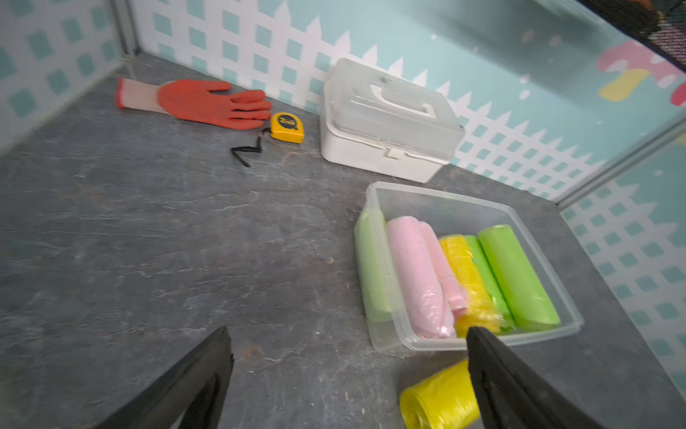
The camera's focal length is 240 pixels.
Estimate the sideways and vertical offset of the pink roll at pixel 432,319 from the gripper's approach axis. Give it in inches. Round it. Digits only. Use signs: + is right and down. (3, 5)
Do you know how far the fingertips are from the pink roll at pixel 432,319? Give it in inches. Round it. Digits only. 7
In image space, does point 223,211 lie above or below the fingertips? above
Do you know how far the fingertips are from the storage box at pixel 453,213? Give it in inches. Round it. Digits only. 15
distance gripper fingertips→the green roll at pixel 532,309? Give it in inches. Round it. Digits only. 14
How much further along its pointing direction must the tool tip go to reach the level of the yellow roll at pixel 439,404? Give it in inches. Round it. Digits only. 3
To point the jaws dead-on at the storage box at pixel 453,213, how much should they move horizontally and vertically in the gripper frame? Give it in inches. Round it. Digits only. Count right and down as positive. (7, 4)
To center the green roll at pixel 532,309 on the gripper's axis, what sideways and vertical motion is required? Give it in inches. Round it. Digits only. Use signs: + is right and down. (10, 7)
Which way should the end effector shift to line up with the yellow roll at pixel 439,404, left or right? right
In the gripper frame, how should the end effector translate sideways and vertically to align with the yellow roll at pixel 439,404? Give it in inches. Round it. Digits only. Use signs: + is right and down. (4, 7)
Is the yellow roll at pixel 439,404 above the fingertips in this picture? no
